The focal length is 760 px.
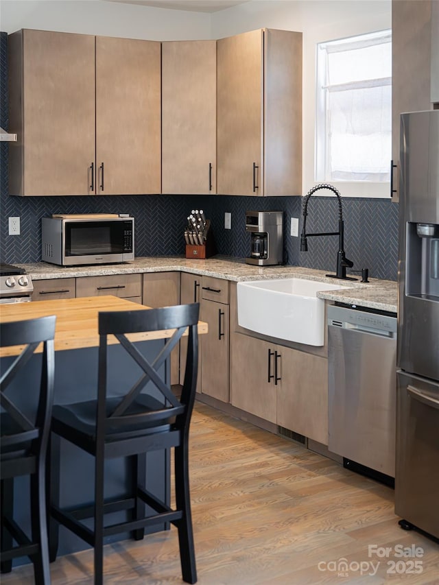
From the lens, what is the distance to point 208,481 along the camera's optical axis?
12.2 feet

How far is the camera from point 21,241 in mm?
5113

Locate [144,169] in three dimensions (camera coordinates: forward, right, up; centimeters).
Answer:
(514, -51, 83)

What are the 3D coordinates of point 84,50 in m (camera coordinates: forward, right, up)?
(4.84, -0.86, 1.54)

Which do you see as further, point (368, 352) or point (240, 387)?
point (240, 387)

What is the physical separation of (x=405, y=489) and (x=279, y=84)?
2.66 metres

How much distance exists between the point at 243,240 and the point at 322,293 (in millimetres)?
1689

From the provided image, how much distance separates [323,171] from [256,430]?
1663 mm

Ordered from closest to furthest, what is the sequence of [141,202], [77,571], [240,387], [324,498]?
[77,571], [324,498], [240,387], [141,202]

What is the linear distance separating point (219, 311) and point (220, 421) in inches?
26.7

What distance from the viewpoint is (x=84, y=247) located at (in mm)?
4938

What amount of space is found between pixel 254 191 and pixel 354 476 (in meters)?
1.93

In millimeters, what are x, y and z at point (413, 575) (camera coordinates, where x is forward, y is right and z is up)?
(2830, 723, -1053)

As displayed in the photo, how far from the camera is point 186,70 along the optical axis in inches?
201

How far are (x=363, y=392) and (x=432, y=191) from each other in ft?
3.54

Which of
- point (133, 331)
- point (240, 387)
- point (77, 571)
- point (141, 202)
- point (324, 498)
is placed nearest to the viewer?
point (133, 331)

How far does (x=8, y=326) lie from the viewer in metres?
2.24

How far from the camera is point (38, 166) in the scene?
4.79 m

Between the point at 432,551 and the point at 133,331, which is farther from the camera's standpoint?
the point at 432,551

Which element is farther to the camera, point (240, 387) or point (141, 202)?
point (141, 202)

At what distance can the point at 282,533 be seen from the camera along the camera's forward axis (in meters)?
3.17

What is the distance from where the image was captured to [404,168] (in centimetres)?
310

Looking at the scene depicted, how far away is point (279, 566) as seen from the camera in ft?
9.46
